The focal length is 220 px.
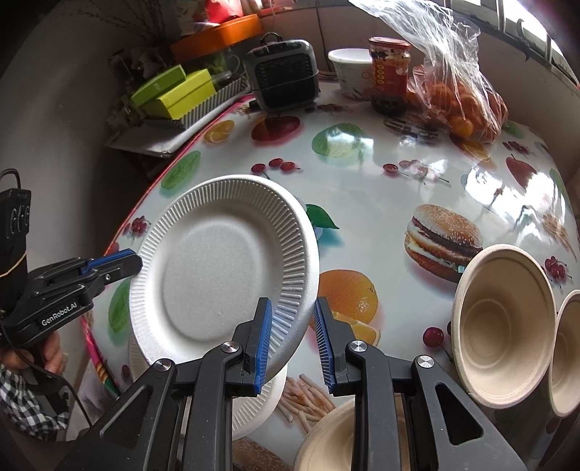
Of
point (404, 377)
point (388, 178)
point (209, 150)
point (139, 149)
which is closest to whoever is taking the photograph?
point (404, 377)

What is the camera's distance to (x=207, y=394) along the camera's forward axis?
0.174ft

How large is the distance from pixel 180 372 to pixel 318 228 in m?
0.185

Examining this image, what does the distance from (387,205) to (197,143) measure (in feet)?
1.178

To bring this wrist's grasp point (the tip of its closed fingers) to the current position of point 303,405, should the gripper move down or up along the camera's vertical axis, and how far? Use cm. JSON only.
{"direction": "down", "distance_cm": 9.4}

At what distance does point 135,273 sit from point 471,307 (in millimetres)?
299

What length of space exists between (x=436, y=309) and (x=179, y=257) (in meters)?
0.226

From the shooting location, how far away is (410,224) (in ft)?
0.668

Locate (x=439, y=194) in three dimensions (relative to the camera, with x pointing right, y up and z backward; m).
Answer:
(0.175, 0.060, -0.211)

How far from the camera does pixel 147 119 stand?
21.45 inches

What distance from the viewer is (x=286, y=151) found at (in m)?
0.296

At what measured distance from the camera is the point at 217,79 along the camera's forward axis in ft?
1.500

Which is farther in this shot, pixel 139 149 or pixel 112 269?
pixel 139 149

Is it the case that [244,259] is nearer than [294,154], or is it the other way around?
[244,259]

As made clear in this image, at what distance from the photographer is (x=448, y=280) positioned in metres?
0.168

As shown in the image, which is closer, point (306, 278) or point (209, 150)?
point (306, 278)

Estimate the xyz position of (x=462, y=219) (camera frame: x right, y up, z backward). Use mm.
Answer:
(190, 30, -191)

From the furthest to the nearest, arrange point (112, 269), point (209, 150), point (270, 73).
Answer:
point (209, 150) > point (270, 73) > point (112, 269)

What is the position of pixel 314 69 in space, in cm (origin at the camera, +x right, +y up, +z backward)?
(4.3, 30.2, -29.1)

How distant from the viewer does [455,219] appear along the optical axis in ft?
0.635

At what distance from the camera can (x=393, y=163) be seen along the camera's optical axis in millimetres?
247

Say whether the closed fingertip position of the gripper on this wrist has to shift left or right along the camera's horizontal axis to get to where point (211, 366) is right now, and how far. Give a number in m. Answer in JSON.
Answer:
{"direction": "left", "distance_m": 0.029}

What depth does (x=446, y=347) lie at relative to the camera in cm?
14.2

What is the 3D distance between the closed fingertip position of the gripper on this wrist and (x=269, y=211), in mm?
67

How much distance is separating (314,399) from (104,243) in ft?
4.037

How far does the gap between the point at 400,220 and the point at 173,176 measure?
1.162ft

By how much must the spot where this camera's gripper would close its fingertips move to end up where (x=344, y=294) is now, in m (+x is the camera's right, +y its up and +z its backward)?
(0.047, -0.006, -0.058)
